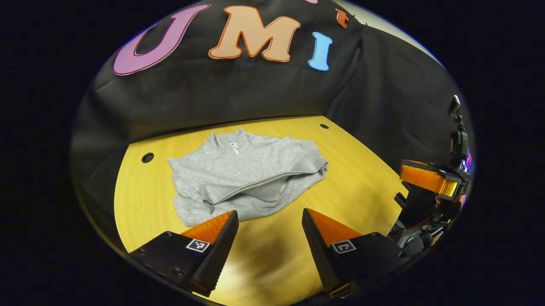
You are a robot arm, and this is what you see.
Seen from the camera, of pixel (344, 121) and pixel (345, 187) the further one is pixel (344, 121).
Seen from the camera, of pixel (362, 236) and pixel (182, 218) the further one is pixel (182, 218).
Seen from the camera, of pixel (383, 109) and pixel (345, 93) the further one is pixel (345, 93).
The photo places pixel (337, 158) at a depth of forty-eight centimetres.
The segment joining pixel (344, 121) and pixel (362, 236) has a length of eighty-nine centimetres.
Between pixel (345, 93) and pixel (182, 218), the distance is ninety-six centimetres.
